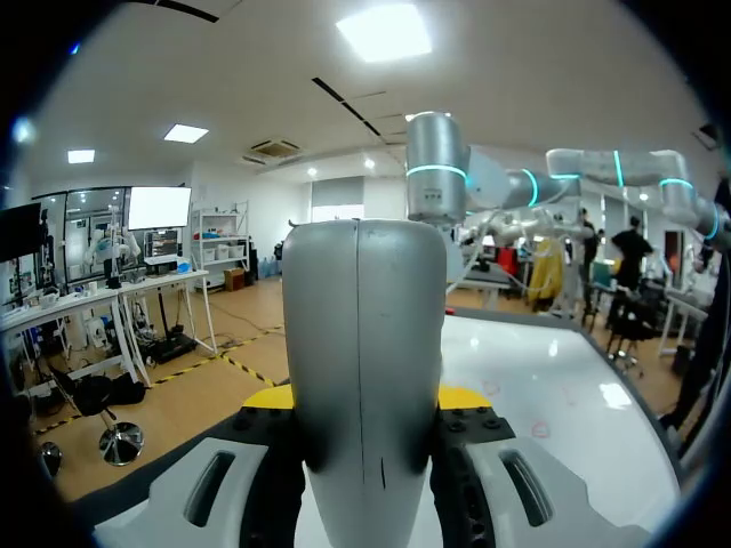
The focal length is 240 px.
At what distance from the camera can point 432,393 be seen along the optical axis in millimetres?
75

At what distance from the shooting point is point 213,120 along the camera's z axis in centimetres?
212.5

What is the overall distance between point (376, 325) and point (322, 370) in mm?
22

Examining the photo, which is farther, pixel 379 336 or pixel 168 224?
pixel 168 224

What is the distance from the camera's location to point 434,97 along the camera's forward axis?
81.35 inches

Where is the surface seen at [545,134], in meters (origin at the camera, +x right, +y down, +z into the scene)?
(2.406, -2.058, 2.206)

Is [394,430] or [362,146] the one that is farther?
[362,146]

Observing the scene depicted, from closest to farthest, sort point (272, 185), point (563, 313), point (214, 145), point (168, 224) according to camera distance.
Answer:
1. point (168, 224)
2. point (563, 313)
3. point (214, 145)
4. point (272, 185)

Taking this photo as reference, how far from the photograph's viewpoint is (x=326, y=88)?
1921 millimetres

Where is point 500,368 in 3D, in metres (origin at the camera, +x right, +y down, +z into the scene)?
(0.247, 0.163, 0.394)

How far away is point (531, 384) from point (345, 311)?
1.400ft

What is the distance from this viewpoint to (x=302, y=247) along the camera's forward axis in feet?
0.225

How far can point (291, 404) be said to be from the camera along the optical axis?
0.083 meters

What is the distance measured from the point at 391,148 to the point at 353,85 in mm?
1913

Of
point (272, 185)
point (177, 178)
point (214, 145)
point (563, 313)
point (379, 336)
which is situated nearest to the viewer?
point (379, 336)

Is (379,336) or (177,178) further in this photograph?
(177,178)

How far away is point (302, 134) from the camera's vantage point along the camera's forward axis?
3.109 metres

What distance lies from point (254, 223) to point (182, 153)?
231.8 cm

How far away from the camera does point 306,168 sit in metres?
4.719

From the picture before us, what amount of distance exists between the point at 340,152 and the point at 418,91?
7.355 feet

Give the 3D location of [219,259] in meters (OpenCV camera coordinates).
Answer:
(-2.873, -0.441, 3.945)

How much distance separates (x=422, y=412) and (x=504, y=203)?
17.43 inches

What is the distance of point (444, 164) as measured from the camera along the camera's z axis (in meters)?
0.325
